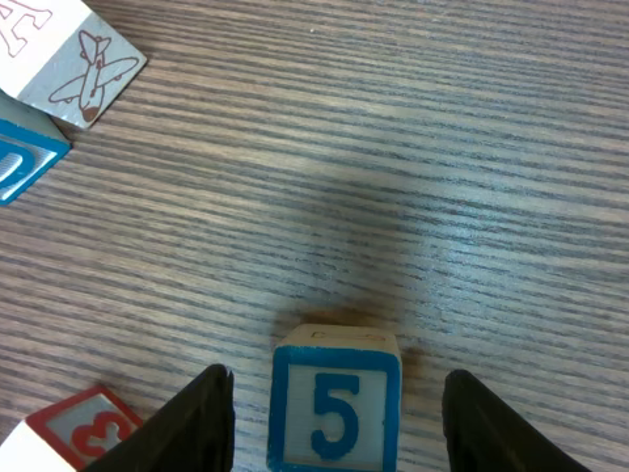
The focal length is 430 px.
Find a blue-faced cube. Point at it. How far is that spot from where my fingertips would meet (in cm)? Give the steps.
Where the fingertips would meet: pixel (347, 390), depth ~ 9.5 cm
Blue-faced cube: pixel (336, 386), depth ~ 9.4 cm
Ahead = object depth - fingertip depth = 9.4 - 9.5 = -0.1 cm
Right of the fingertips ~ -0.3 cm
Down from the fingertips ~ -0.1 cm
Total distance = sqrt(ahead**2 + right**2 + down**2) = sqrt((-0.1)**2 + (-0.3)**2 + (-0.1)**2) = 0.3 cm
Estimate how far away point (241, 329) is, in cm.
13.0
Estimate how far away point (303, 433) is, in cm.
9.4
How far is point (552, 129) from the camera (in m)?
0.129
